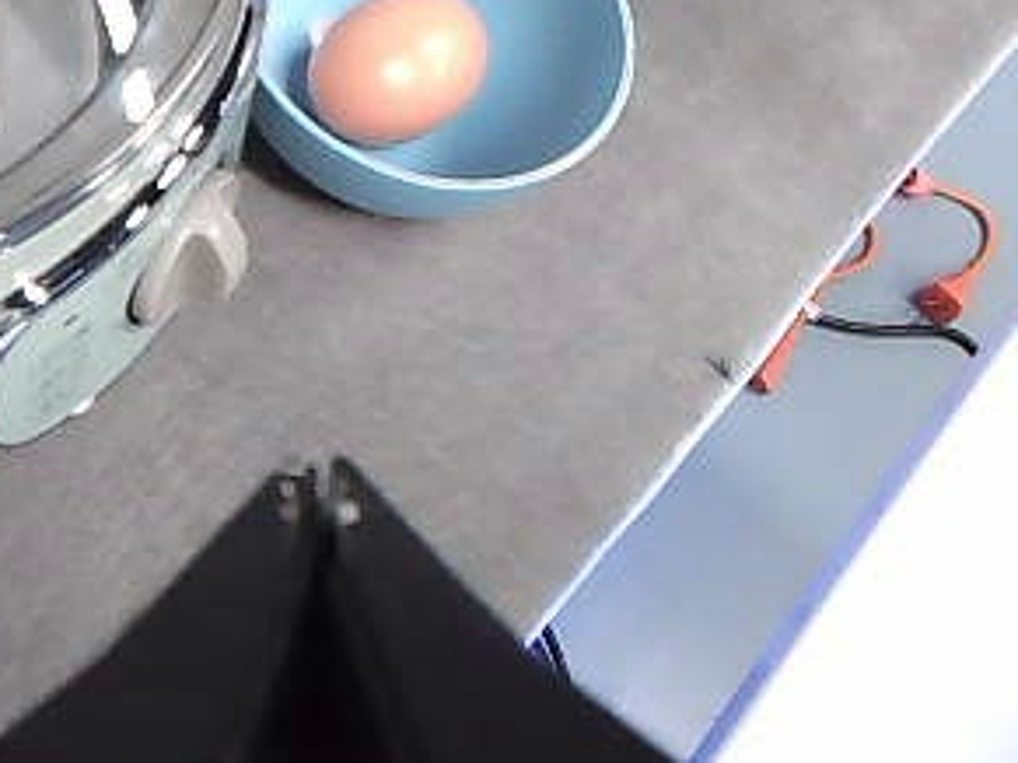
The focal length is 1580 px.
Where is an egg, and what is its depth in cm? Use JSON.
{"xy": [397, 68], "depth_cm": 44.1}
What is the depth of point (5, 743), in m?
0.085
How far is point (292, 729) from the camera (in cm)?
10.8
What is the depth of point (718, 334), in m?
0.473
